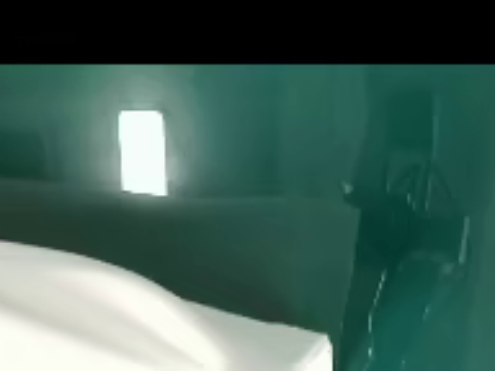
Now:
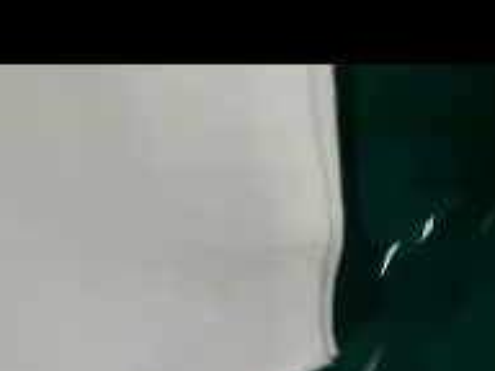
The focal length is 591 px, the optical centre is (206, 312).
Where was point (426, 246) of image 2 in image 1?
out of view
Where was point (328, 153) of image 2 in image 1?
out of view
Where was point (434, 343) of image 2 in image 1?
out of view
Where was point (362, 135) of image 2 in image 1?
out of view
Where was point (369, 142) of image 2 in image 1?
out of view
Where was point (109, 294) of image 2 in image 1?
out of view
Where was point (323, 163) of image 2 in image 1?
out of view
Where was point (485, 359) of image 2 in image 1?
out of view
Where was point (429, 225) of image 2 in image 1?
out of view
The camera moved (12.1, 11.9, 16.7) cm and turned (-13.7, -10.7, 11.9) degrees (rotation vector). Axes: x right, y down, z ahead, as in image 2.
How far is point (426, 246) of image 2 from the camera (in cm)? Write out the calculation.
In image 1: out of view, so can't triangulate
Depth ≈ 21.6 cm
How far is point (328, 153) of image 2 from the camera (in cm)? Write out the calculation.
In image 1: out of view, so can't triangulate
Depth ≈ 20.9 cm
